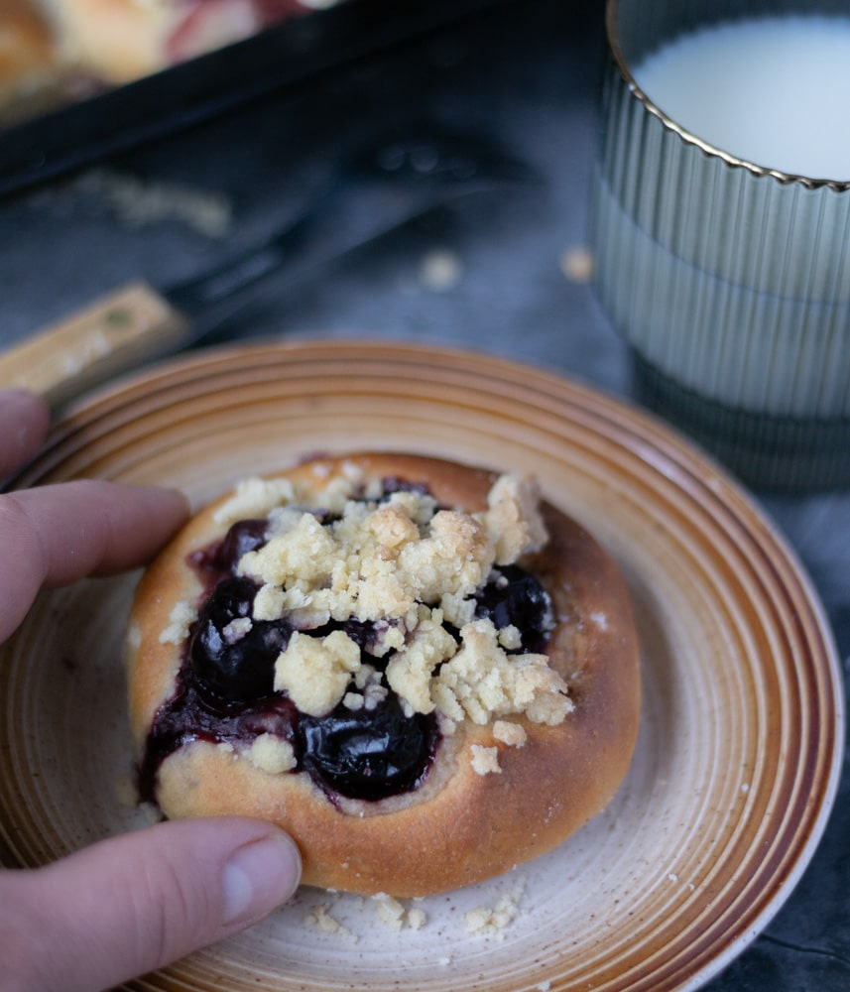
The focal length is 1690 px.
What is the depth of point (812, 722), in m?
0.324
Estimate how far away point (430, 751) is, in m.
0.304
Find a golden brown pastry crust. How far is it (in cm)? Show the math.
Position in the image: (453, 791)
Endpoints: (140, 747), (636, 707)
Apparent size = sqrt((636 - 140)^2 + (747 - 707)^2) = 498 px
True size: about 9.1 cm
Distance from the camera = focal length * true size / apparent size = 1690 * 9.1 / 498 = 30.9 cm
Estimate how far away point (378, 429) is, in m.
0.384
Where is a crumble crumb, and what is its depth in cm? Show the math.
Position in the image: (316, 670)
Endpoints: (290, 696), (350, 638)
Apparent size = sqrt((350 - 290)^2 + (696 - 638)^2) = 83 px
True size: about 1.5 cm
Distance from the camera = focal length * true size / apparent size = 1690 * 1.5 / 83 = 30.5 cm
